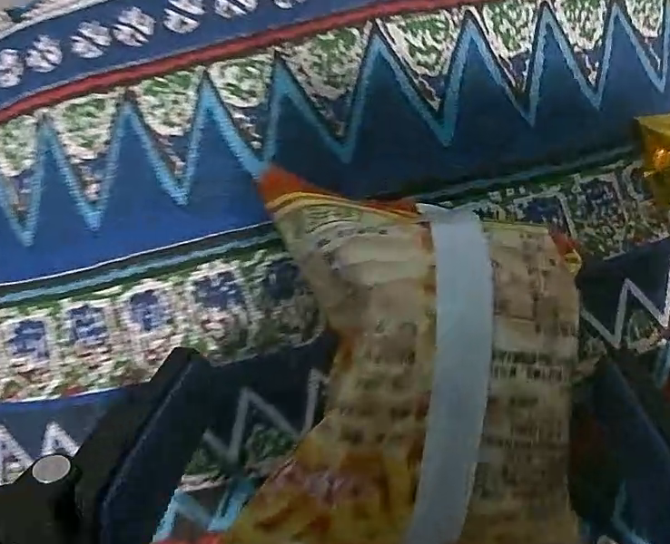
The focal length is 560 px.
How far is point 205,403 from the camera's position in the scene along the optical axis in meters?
0.114

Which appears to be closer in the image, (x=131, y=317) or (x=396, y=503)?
(x=396, y=503)

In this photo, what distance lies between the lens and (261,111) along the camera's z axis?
13.9 centimetres

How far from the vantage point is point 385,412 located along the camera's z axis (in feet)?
0.302

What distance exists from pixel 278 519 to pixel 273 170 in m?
0.082

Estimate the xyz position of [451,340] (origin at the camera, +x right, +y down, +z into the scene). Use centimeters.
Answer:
(1.9, 1.2, 9.2)

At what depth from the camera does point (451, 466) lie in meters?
0.093

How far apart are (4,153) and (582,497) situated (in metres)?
0.187

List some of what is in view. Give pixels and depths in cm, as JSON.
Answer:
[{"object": "blue zigzag-patterned cloth-covered table", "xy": [59, 173], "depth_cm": 13.7}]

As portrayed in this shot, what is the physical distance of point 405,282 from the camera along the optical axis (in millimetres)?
94

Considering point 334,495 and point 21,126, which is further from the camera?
point 21,126

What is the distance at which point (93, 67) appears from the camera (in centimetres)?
13.5

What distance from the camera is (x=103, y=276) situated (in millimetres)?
138

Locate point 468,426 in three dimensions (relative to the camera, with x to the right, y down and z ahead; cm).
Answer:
(2.2, 2.7, 9.2)

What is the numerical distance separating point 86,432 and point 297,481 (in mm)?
69

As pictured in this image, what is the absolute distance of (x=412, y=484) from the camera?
93mm
